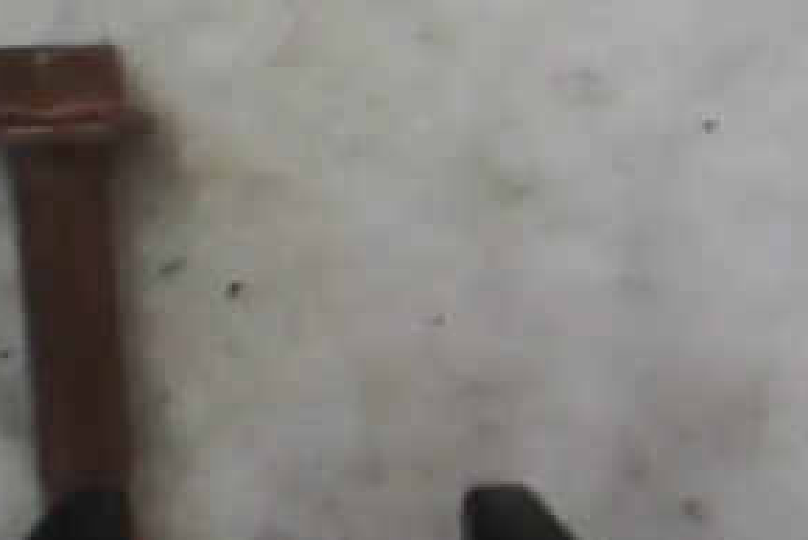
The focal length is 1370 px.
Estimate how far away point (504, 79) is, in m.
0.15
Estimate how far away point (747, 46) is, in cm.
15.1
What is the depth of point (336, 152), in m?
0.15
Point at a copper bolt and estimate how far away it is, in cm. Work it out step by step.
Position in the image: (54, 107)
Edge pixels: (29, 48), (131, 446)
Size in the image = sqrt((131 - 29)^2 + (446 - 48)^2) = 411 px
Actual size ≈ 4.2 cm
Depth = focal length * actual size / size in the image = 1370 * 4.2 / 411 = 14.0 cm
